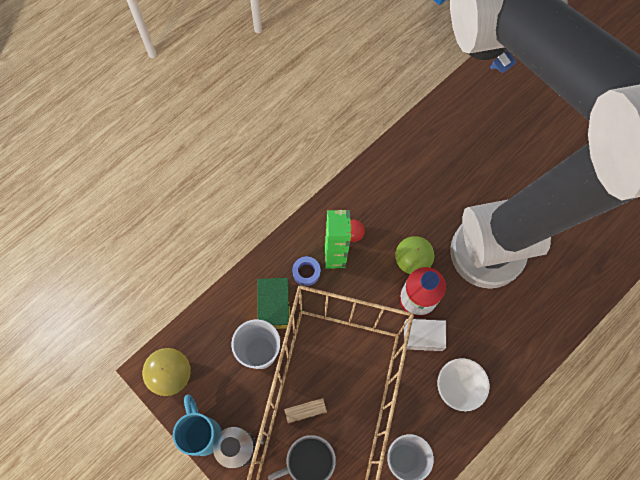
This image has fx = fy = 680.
Give the 3D distance separating the mug at (308, 460) and the bottle at (422, 291).
(A) 0.7ft (B) 0.5ft (C) 1.2ft (D) 1.8ft
=> C
Estimate, in the real 3D scene, the distance from the spot at pixel (549, 184) to the cup at (256, 344).
(A) 1.4ft (B) 2.0ft
=> B
Using depth, how far is the spot at pixel (131, 460) from the spot at pixel (258, 339)?
(A) 1.0ft (B) 3.1ft (C) 1.8ft (D) 0.6ft
=> B
How far is the spot at pixel (444, 395) located from the spot at pixel (414, 333)?
(A) 0.2ft (B) 0.4ft
=> B
Give me the depth of the mug at (308, 460).
(A) 8.2ft (B) 5.7ft (C) 3.9ft
=> C
Figure out whether the bottle at (422, 291) or the spot at pixel (549, 184) is nearer the camera.
(A) the spot at pixel (549, 184) (B) the bottle at (422, 291)
=> A
